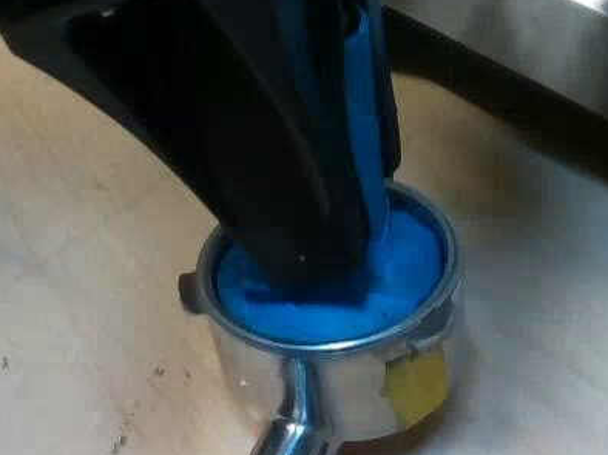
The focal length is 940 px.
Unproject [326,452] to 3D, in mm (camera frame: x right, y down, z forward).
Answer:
(5, 48, 200)

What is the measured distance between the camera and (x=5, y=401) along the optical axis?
0.234 meters

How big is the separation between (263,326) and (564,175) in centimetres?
12.3

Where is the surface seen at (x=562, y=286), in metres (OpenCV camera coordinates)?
(0.068, 0.016, 0.251)

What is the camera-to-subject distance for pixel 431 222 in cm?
21.6

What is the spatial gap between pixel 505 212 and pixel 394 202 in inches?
2.35

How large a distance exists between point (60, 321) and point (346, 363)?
0.313ft

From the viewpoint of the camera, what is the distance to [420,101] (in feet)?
1.002

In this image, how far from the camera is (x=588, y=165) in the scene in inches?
11.09

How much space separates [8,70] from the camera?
326 millimetres

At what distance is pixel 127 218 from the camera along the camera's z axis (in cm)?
27.6

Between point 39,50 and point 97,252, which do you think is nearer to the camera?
point 39,50

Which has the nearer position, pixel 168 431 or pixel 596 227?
pixel 168 431

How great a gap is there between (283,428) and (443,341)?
0.128ft

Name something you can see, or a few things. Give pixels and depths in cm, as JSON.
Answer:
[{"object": "portafilter", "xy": [273, 378], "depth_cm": 19.8}, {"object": "yellow tag", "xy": [417, 384], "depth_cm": 20.1}]

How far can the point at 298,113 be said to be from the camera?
0.524ft

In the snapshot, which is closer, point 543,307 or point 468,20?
point 543,307

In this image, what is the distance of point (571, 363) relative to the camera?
0.769ft
